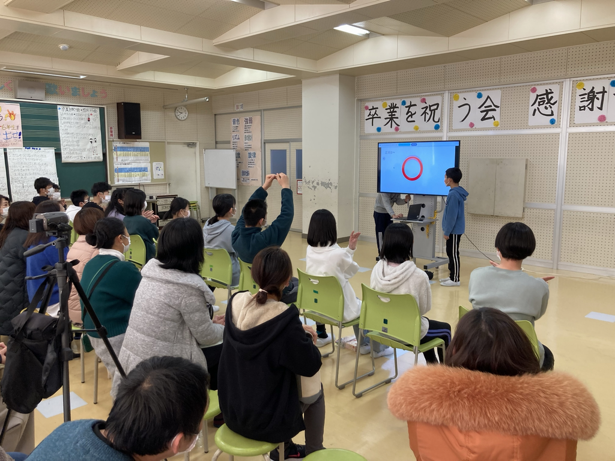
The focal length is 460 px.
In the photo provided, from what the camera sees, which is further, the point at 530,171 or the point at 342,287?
the point at 530,171

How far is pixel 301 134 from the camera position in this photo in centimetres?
881

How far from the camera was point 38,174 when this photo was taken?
8.05 m

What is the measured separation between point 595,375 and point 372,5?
11.8 ft

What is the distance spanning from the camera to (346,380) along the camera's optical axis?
3.12 m

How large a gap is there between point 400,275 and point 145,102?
839cm

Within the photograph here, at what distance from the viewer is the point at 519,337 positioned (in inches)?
47.8

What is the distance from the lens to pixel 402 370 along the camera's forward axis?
3252 mm

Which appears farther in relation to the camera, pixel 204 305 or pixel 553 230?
pixel 553 230

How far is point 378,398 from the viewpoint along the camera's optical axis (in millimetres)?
2875

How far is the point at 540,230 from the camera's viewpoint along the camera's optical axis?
6043 mm

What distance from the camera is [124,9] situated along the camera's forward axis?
497cm

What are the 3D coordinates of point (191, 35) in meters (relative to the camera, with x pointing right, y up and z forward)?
(-1.46, 2.44, 5.80)

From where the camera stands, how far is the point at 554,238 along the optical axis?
19.4ft

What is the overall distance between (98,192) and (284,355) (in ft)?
16.3

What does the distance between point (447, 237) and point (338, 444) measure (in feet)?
11.7

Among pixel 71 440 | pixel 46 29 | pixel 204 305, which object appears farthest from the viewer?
pixel 46 29

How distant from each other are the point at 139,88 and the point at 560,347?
8.77 m

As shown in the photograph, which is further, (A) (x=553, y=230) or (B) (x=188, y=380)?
(A) (x=553, y=230)

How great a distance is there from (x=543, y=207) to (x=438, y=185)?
1.42 meters

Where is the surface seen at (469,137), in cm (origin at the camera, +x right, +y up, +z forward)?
(229, 131, 652)

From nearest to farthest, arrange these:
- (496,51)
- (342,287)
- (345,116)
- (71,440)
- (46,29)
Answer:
1. (71,440)
2. (342,287)
3. (46,29)
4. (496,51)
5. (345,116)

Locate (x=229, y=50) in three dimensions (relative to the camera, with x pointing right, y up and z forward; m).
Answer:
(-1.03, 2.39, 6.12)
